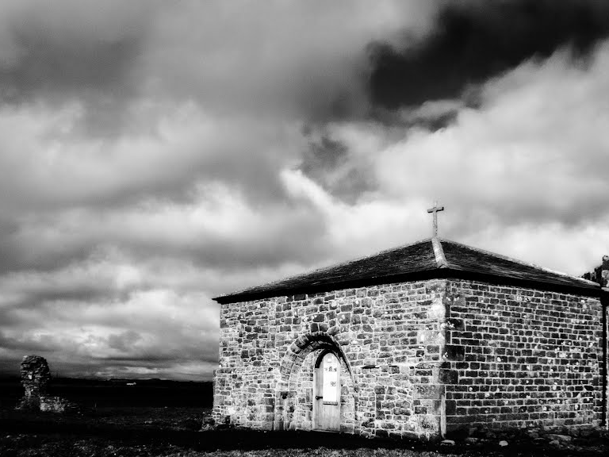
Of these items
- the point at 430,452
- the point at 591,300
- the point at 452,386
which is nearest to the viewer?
the point at 430,452

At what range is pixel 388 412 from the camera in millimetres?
16108

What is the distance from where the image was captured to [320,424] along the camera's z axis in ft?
60.0

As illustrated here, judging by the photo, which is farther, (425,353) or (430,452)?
(425,353)

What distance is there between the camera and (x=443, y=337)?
15.3 m

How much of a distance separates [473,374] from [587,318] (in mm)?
4706

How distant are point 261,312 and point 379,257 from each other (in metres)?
4.25

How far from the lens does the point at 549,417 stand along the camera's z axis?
1665cm

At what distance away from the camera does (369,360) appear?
16.9 metres

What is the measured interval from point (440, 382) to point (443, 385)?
0.10 meters

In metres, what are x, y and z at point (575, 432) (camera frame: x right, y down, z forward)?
(6.59, 4.97, 14.98)

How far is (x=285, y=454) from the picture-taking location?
12812 millimetres

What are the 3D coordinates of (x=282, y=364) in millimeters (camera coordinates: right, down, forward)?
(-673, 4214, 19200)

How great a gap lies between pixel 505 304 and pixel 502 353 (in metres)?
1.30

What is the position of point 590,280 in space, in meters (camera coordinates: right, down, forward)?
(8.80, 1.60, 18.94)

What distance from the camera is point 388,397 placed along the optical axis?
1619cm

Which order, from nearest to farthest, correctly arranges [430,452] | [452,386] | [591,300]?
[430,452] → [452,386] → [591,300]

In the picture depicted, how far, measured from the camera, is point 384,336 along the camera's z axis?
1661 centimetres

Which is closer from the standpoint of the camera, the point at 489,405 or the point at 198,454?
the point at 198,454

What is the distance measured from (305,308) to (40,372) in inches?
758

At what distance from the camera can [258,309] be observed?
67.0 feet

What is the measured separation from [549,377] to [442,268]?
4.66 metres

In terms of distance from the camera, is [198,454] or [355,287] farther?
[355,287]
